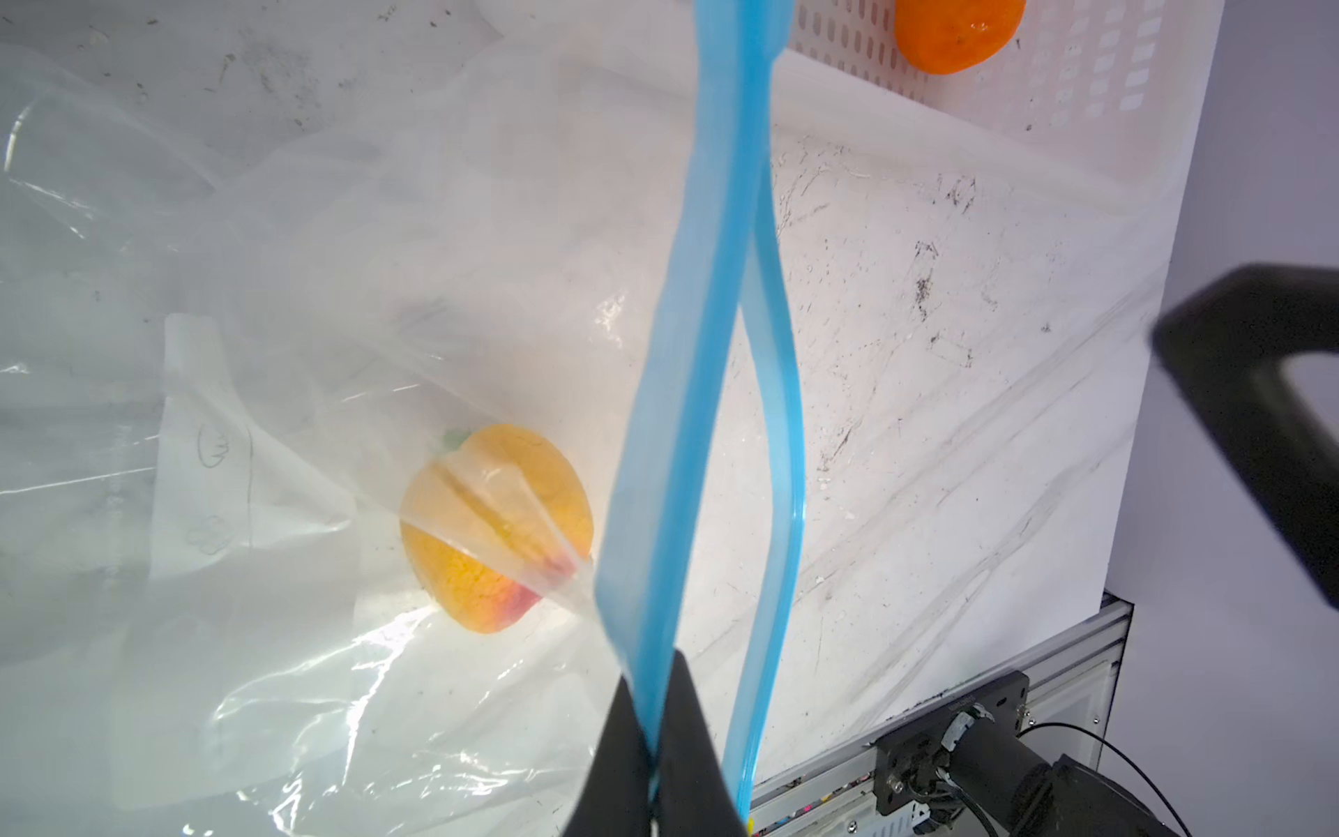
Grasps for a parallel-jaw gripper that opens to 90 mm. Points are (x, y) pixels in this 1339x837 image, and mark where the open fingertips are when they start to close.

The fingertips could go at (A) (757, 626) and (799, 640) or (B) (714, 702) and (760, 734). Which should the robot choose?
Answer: B

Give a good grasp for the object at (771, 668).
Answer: [[732, 695], [776, 705]]

